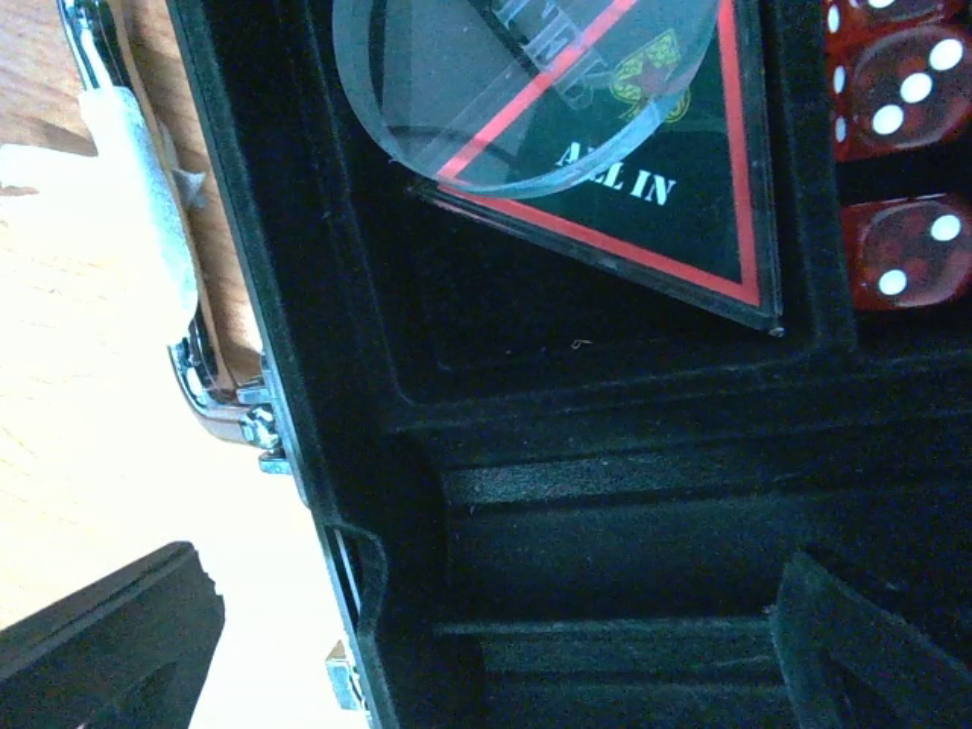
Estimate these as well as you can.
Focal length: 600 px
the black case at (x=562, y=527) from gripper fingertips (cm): 3.1
